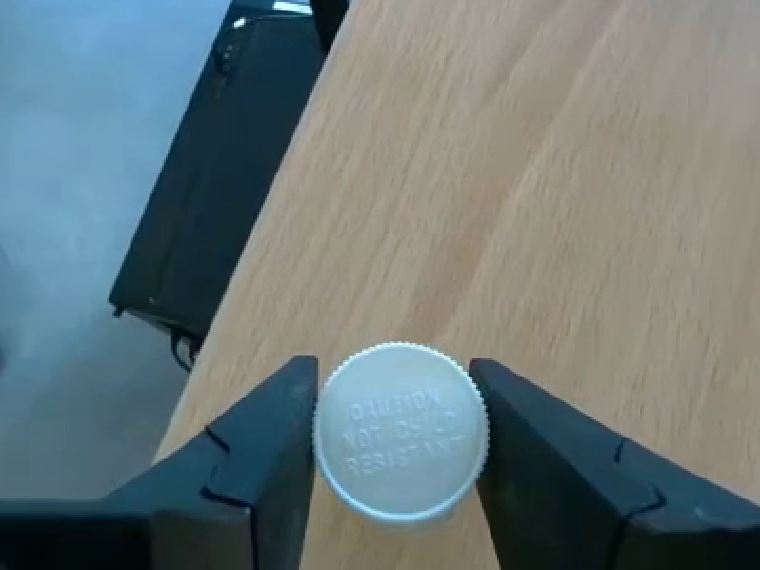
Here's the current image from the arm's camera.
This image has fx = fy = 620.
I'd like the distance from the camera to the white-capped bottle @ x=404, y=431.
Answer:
approximately 9.0 centimetres
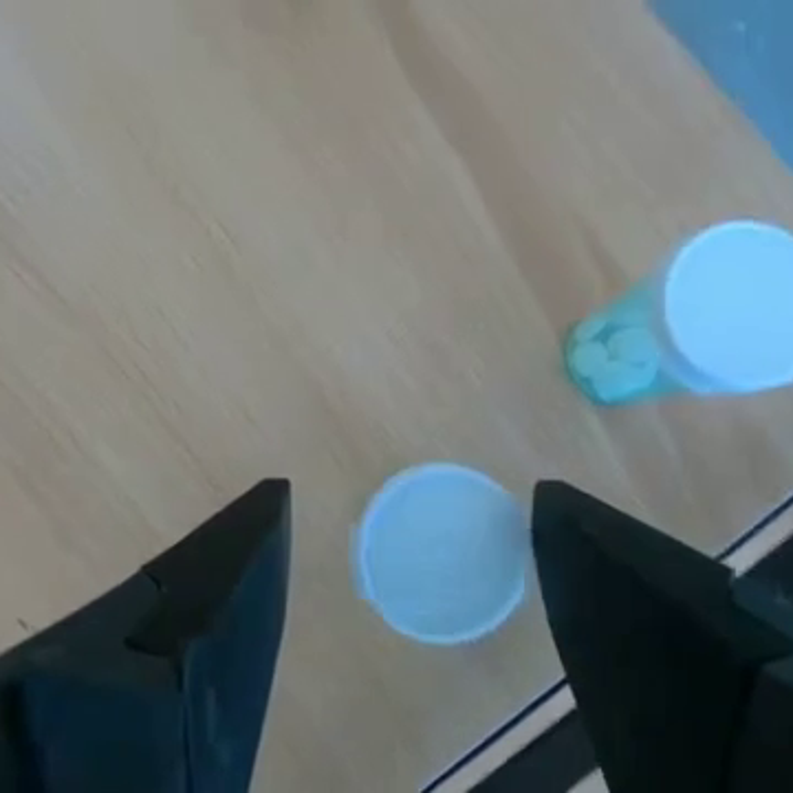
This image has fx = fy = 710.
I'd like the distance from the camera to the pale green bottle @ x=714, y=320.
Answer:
approximately 10.6 centimetres
